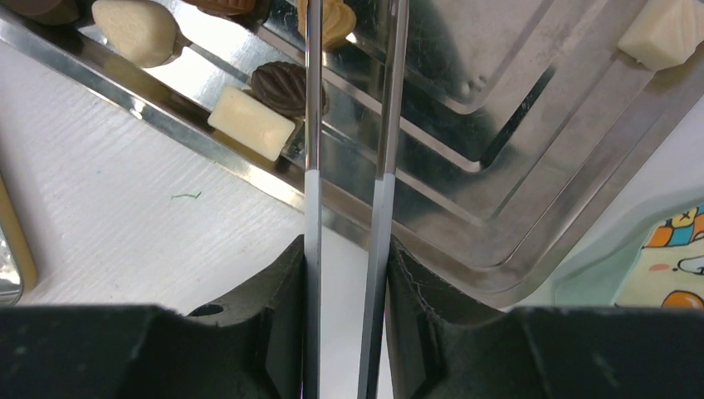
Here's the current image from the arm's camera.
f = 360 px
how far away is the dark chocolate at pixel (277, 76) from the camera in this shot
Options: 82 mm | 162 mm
162 mm
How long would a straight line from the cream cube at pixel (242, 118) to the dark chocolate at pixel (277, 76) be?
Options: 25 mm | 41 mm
25 mm
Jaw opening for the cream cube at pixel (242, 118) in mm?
21 mm
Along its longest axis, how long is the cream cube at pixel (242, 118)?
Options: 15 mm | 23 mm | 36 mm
36 mm
